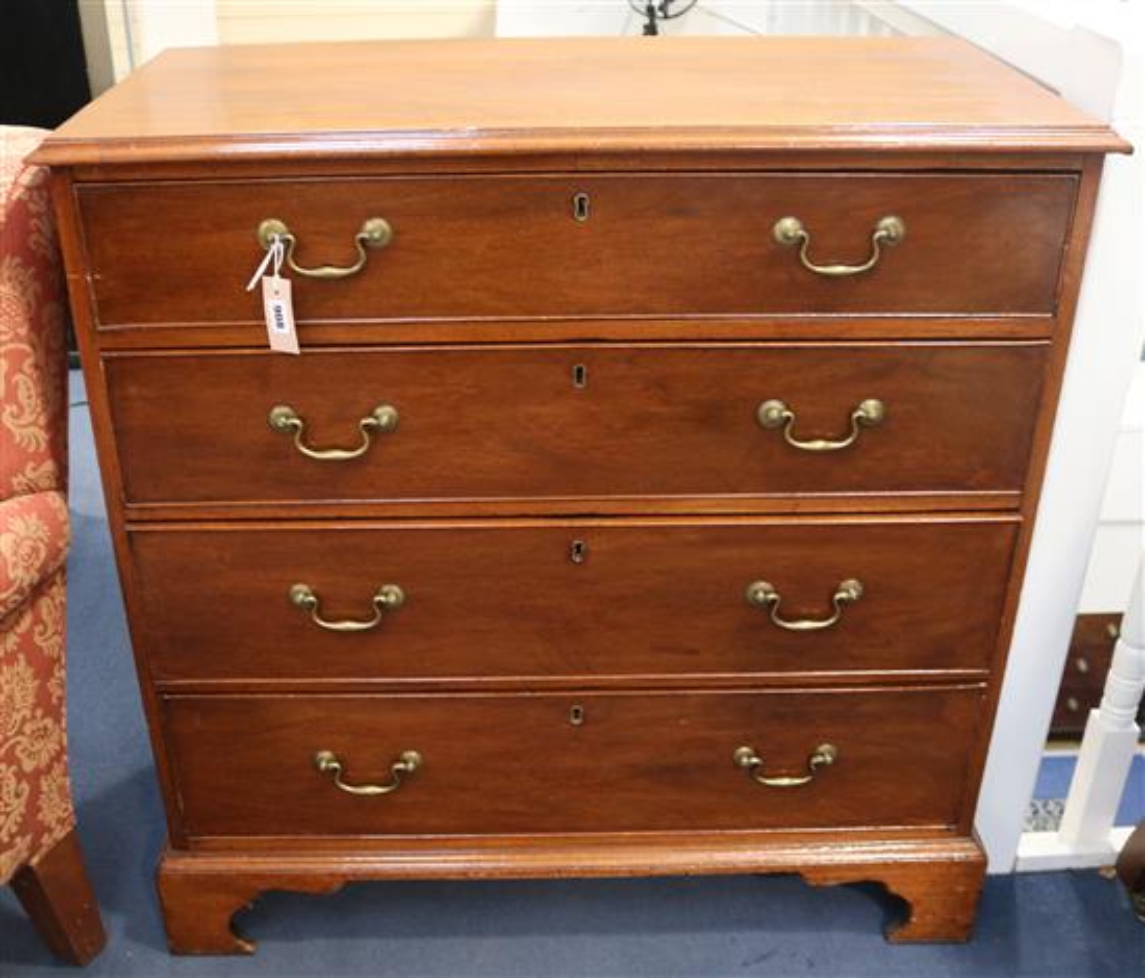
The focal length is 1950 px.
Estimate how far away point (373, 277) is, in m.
1.691
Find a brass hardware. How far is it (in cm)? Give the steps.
Location: (327, 271)
Edges: (263, 246), (392, 238)
Size in pixels = sqrt((392 - 263)^2 + (246 - 238)^2) = 129 px
Physical size ≈ 11.0 cm
Distance from the camera = focal length * physical size / size in pixels = 1950 * 11.0 / 129 = 166.3 cm
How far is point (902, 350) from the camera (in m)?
1.732
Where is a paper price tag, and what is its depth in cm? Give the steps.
Location: (275, 300)
Edges: (275, 236), (284, 352)
Size in pixels = sqrt((284 - 275)^2 + (352 - 236)^2) = 116 px
Physical size ≈ 10.1 cm
Distance from the camera = focal length * physical size / size in pixels = 1950 * 10.1 / 116 = 169.8 cm
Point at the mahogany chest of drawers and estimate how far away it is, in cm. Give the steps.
Location: (573, 448)
Edges: (115, 498), (1056, 390)
Size in pixels = sqrt((1056 - 115)^2 + (498 - 390)^2) = 947 px
Physical size ≈ 86.6 cm
Distance from the camera = focal length * physical size / size in pixels = 1950 * 86.6 / 947 = 178.3 cm
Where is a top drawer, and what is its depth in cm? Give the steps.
Location: (577, 248)
Edges: (94, 248), (1060, 240)
Size in pixels = sqrt((1060 - 94)^2 + (248 - 240)^2) = 966 px
Physical size ≈ 83.1 cm
Distance from the camera = focal length * physical size / size in pixels = 1950 * 83.1 / 966 = 167.7 cm
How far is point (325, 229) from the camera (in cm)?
167.1
